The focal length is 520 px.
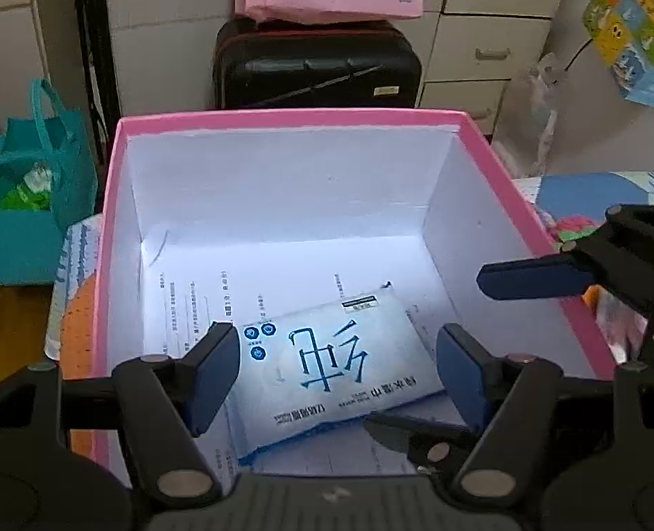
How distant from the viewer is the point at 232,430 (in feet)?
0.857

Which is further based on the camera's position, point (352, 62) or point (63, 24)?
point (63, 24)

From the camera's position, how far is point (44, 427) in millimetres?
71

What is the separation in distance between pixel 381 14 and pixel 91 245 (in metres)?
0.674

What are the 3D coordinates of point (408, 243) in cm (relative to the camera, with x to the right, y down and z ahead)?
(5.9, -1.5, 36.9)

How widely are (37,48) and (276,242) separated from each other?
3.006 feet

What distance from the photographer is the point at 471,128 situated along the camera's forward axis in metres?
0.292

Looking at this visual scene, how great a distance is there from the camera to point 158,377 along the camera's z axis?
0.349ft

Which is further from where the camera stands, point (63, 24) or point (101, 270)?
point (63, 24)

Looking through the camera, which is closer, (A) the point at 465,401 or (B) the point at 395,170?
(A) the point at 465,401

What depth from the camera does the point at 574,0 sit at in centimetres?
104.1

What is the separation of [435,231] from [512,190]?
3.61 inches

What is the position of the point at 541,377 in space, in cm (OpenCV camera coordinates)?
(4.2, 2.3, 9.4)

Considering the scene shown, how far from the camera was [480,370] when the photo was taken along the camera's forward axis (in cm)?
11.1

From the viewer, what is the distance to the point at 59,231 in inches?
30.22

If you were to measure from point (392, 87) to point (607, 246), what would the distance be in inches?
29.32

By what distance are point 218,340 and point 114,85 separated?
98.7 cm

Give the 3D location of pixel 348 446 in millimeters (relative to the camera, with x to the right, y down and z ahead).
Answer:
(11, 99, 271)

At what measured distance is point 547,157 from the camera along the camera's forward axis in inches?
49.74

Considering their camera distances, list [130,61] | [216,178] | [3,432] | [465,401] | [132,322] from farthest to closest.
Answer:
1. [130,61]
2. [216,178]
3. [132,322]
4. [465,401]
5. [3,432]

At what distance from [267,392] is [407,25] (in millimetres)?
988

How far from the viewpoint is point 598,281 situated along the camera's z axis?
0.183 meters

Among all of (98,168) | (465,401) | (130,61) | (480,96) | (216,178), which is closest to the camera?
(465,401)
